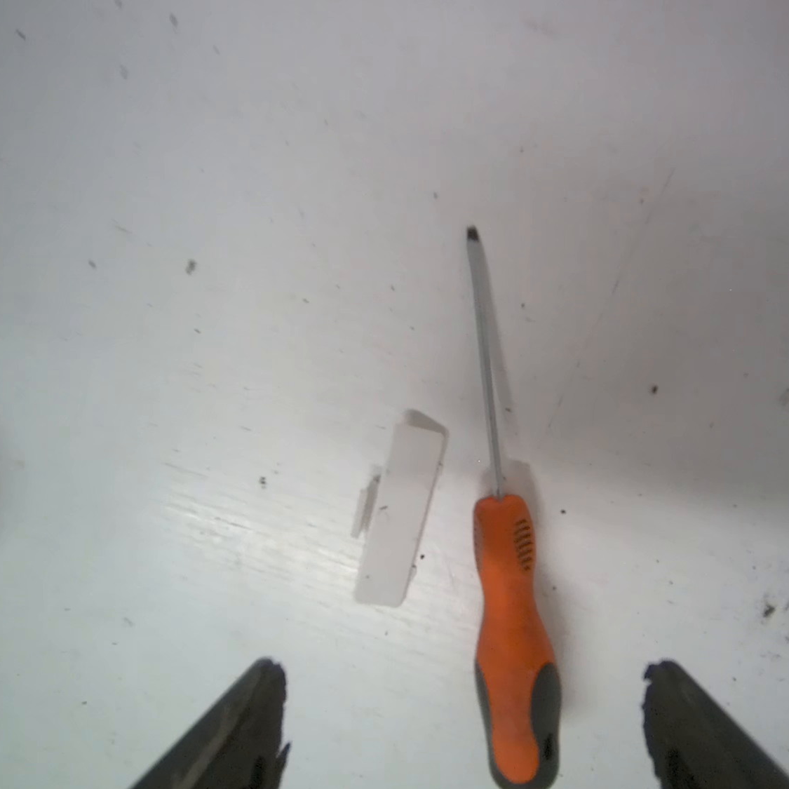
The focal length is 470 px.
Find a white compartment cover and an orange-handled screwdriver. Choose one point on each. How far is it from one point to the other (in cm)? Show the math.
White compartment cover: pixel (402, 510), depth ≈ 15.4 cm
Orange-handled screwdriver: pixel (515, 635), depth ≈ 13.6 cm
Offset in the image plane ≈ 4.6 cm
Depth offset = 15.4 - 13.6 = 1.8 cm
Straight-line distance = sqrt(offset in the image plane^2 + depth offset^2) = sqrt(4.6^2 + 1.8^2) = 4.9 cm
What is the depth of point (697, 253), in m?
0.14
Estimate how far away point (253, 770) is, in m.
0.08
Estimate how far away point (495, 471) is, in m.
0.15
